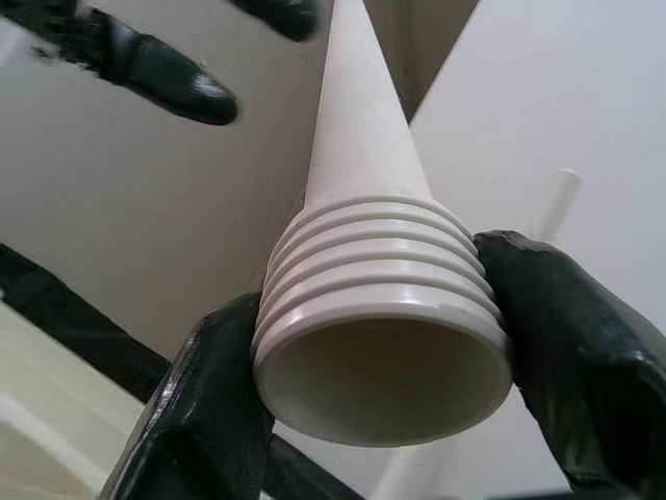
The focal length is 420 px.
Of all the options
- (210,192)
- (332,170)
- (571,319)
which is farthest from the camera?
(210,192)

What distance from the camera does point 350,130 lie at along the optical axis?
4.16 inches

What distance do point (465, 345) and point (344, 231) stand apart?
31 millimetres

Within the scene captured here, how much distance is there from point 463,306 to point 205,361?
0.134ft

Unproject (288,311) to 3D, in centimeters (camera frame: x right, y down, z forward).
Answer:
(-0.7, 1.0, 6.6)

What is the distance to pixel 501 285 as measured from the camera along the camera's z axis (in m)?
0.074

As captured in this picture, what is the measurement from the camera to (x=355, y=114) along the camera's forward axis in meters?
0.112

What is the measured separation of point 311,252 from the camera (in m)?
0.072

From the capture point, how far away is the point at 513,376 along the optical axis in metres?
0.072

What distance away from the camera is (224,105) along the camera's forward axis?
6.72 inches

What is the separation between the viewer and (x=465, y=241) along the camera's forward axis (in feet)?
0.259

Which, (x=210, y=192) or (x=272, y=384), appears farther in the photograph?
(x=210, y=192)

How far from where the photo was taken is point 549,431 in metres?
0.065

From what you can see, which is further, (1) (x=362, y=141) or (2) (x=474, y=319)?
(1) (x=362, y=141)

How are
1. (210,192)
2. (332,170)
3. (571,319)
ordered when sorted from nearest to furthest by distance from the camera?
1. (571,319)
2. (332,170)
3. (210,192)

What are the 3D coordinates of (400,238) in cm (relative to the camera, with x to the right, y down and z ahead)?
(1.1, -0.1, 7.0)

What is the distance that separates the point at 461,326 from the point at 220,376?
3.8 cm

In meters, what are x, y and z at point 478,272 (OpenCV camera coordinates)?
(0.026, 0.005, 0.076)

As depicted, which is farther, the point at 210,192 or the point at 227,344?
the point at 210,192

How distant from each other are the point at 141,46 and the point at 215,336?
0.152m

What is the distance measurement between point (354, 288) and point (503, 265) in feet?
0.098

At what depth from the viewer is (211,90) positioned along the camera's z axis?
0.172m
